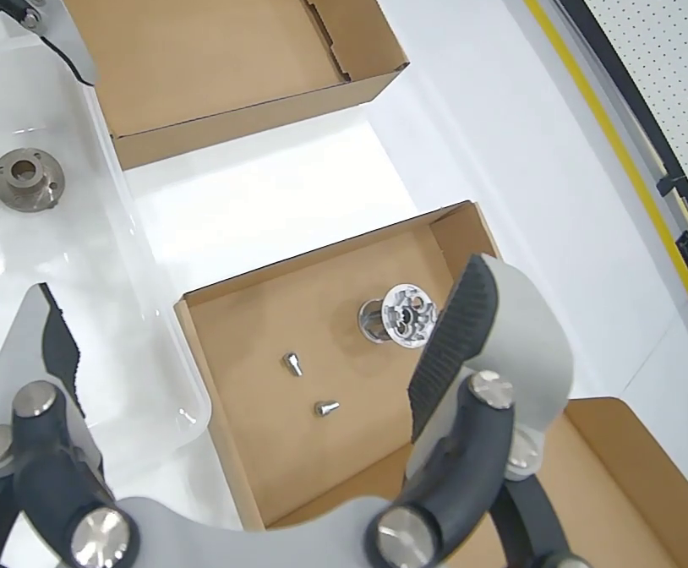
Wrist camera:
* **point <290, 3> z distance from camera:** 18 inches
* **which farther point <99, 235> vs point <183, 155>:** point <183, 155>
* **depth reading for point <631, 306>:** 67 inches
